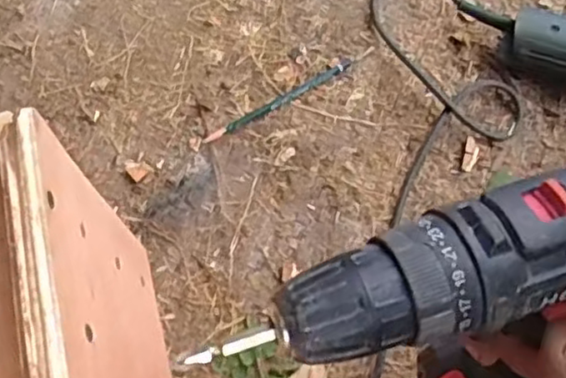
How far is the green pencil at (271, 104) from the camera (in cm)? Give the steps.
Edge pixels: (205, 143), (353, 61)
Actual size across the view: about 16.1 cm
Size in pixels = sqrt((353 - 205)^2 + (143 - 61)^2) = 169 px
Focal length: about 650 px
Depth = focal length * actual size / size in pixels = 650 * 16.1 / 169 = 61.9 cm
